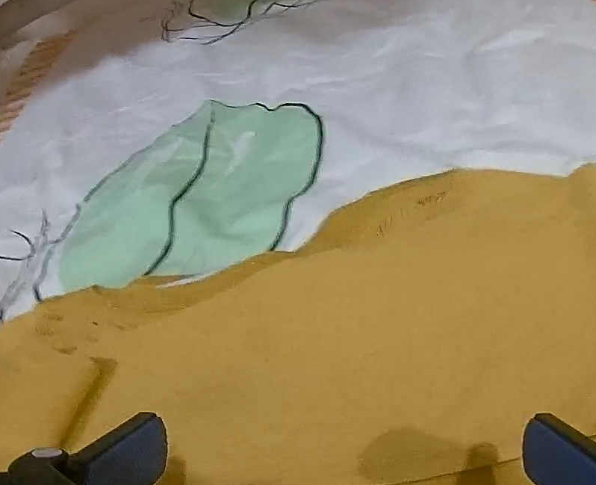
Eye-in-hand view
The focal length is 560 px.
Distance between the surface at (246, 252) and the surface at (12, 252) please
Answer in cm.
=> My estimate is 25.8 cm.
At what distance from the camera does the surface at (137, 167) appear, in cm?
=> It's 44.7 cm away.
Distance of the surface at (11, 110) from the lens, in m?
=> 0.750 m or so.
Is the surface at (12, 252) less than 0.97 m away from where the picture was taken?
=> Yes
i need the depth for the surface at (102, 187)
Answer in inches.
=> Roughly 17.9 in.
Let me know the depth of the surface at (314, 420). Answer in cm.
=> Estimated at 19.9 cm.
